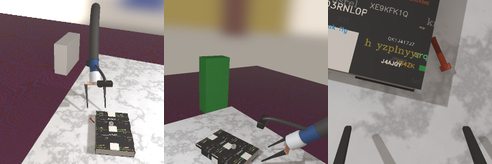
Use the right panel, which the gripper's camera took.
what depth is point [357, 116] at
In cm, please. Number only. 15.9
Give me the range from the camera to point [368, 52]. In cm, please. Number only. 13.4
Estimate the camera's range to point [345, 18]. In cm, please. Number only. 13.4
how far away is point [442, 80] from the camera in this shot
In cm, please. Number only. 17.5
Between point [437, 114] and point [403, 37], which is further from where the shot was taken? point [437, 114]
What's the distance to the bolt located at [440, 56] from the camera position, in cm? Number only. 16.9
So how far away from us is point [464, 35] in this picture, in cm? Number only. 18.3
